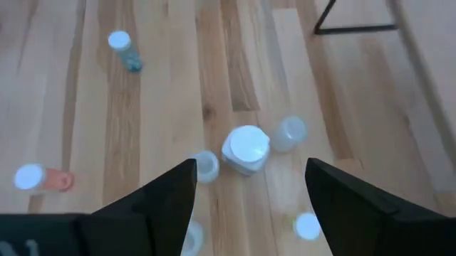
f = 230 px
Looking from the camera, where would a wedge on the white cap at (30, 173) stop it from drifting sideways into the white bottle at (246, 144), left or right?
1. right 2. left
=> 1. right
To grab the white cap at (30, 173) from the side while staying clear of the white bottle at (246, 144), approach from its left or right side, camera's view?
1. right 2. left
=> 2. left
